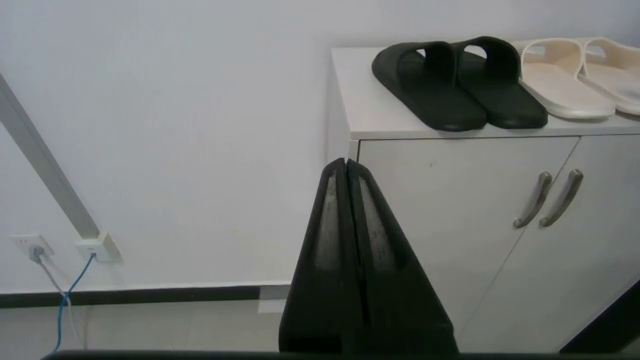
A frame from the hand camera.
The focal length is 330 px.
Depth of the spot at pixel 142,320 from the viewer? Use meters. 0.813 m
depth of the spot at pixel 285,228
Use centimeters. 70.9 cm
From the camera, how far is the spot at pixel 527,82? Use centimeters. 35.5 cm
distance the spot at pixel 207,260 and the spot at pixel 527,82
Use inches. 27.5 in
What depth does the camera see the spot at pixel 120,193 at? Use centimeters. 62.4 cm
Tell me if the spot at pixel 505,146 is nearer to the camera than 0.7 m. yep
